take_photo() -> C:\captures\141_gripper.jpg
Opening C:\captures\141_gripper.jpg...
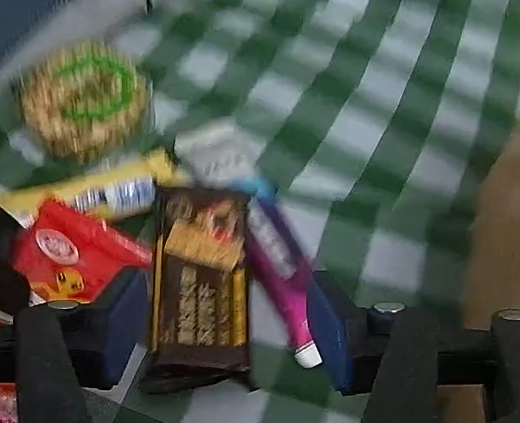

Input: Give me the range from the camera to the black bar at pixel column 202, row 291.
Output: Around 26.1 centimetres.
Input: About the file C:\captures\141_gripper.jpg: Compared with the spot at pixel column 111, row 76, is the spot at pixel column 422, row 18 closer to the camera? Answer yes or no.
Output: No
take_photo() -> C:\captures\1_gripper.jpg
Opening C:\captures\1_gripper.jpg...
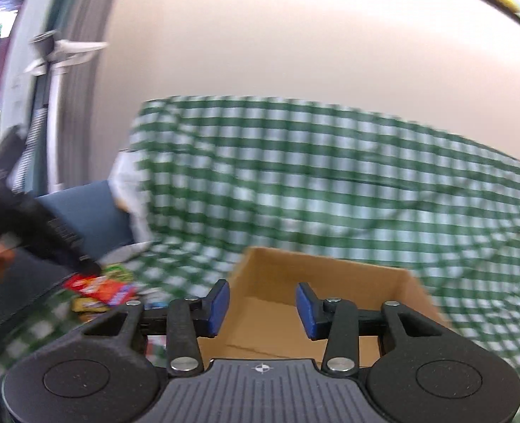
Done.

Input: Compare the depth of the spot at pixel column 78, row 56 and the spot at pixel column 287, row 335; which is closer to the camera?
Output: The spot at pixel column 287, row 335.
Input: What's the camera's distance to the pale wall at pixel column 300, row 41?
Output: 73.3 centimetres.
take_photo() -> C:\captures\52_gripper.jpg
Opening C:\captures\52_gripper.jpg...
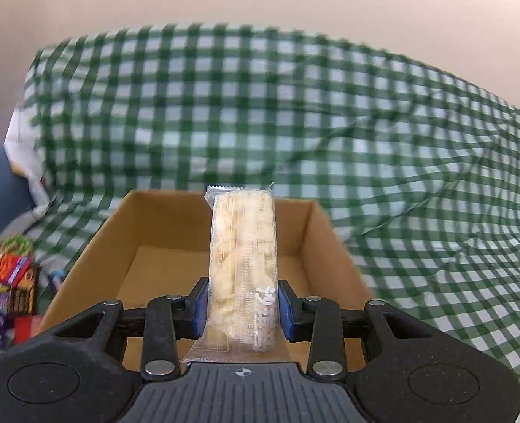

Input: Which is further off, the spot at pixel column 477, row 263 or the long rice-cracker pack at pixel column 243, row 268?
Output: The spot at pixel column 477, row 263 is deeper.
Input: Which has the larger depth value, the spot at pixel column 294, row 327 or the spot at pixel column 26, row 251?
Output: I think the spot at pixel column 26, row 251.
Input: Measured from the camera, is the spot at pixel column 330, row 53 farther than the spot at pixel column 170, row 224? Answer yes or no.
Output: Yes
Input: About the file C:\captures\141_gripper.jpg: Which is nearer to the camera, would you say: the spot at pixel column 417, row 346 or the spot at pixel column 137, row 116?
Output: I'd say the spot at pixel column 417, row 346.
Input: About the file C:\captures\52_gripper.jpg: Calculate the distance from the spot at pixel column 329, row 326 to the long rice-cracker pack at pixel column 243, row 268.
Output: The distance is about 6.6 centimetres.
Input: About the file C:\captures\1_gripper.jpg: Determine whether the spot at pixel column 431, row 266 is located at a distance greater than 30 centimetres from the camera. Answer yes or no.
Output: Yes
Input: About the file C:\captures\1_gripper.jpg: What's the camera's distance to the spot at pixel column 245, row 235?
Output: Estimated at 66.4 centimetres.
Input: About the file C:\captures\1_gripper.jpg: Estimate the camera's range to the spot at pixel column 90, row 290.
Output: Roughly 38.3 centimetres.
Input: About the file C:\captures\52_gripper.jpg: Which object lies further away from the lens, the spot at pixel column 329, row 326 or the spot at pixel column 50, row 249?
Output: The spot at pixel column 50, row 249 is more distant.
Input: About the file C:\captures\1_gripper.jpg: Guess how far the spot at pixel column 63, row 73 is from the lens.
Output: The depth is 60.6 centimetres.
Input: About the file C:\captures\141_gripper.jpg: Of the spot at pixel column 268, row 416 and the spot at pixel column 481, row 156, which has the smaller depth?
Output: Going with the spot at pixel column 268, row 416.
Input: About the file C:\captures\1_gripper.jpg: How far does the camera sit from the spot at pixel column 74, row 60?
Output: 59.2 centimetres.
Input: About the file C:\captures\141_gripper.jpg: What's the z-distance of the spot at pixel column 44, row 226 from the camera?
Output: Its depth is about 26.8 centimetres.
